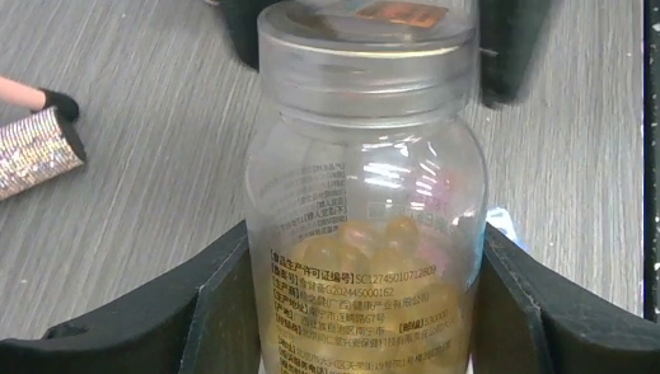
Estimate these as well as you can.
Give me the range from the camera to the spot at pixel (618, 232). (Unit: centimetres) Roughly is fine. 33 cm
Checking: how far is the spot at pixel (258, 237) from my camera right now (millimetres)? 109 mm
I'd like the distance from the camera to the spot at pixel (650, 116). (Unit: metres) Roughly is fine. 0.36 m
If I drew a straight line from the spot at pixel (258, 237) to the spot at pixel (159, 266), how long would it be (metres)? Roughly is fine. 0.25 m
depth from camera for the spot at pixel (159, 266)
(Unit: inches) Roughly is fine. 13 in
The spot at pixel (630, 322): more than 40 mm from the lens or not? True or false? True
